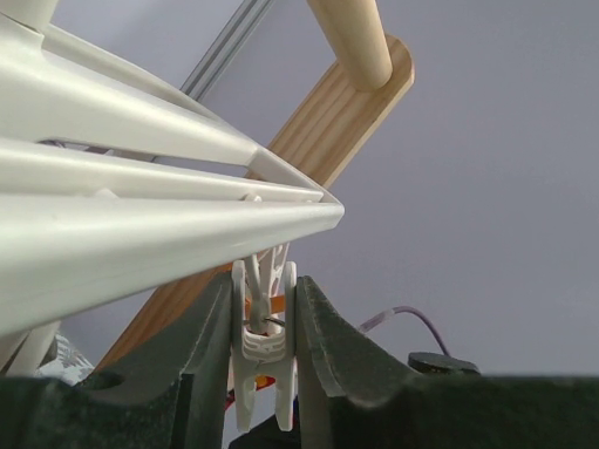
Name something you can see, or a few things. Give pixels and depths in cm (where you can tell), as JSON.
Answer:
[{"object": "hanger", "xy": [7, 226]}, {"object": "clip", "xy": [265, 347], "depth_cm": 13.4}]

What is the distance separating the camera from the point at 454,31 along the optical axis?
783mm

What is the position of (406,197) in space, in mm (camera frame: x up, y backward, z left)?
(41, -783, -162)

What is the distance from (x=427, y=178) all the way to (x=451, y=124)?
8.9cm

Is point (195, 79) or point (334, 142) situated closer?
point (334, 142)

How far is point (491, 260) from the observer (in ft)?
2.470

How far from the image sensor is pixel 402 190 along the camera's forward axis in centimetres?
78.5

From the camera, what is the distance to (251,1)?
768mm

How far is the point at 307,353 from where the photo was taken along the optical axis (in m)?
0.087

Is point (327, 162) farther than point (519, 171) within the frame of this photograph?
No

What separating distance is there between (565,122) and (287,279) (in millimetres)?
738

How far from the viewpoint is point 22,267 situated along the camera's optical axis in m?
0.070

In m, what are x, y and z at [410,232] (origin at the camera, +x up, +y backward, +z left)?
(-0.012, -0.779, -0.169)

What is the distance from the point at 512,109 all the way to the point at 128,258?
0.775 metres

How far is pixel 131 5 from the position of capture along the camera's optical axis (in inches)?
23.67

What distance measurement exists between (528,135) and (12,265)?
0.793 meters

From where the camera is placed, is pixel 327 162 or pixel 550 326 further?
pixel 550 326

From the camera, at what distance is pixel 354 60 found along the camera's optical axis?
0.863 feet
